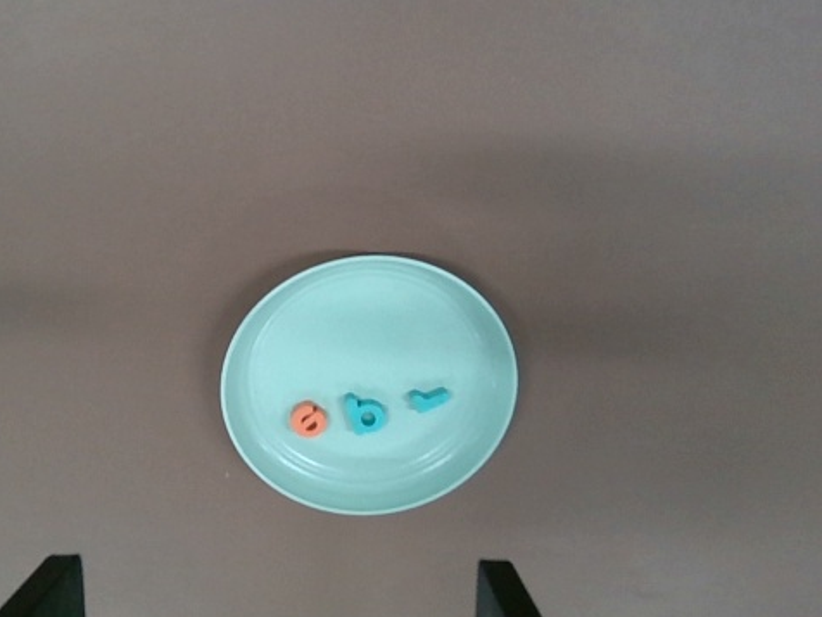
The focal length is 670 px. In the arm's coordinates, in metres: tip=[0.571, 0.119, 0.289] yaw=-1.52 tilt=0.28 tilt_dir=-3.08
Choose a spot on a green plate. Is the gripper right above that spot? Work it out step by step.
Green plate: at (382, 329)
Going straight down, the gripper lands at: (306, 248)
Offset right in the picture: about 0.049 m
Offset up in the picture: about -0.056 m
Picture right, in the arm's axes = (cos(yaw), sin(yaw)) = (cos(-1.52), sin(-1.52)) = (0.051, -0.999)
Picture up, in the arm's axes = (-sin(yaw), cos(yaw)) = (0.999, 0.051)
Move = offset right * picture right + offset up * picture up = 0.049 * (0.051, -0.999) + (-0.056) * (0.999, 0.051) = (-0.053, -0.052) m
Goal = tip + move = (0.571, 0.119) + (-0.053, -0.052) = (0.518, 0.067) m
Length of the move = sqrt((-0.053)^2 + (-0.052)^2) = 0.074 m
Lined up (within 0.02 m)? 0.074 >= 0.02, so no
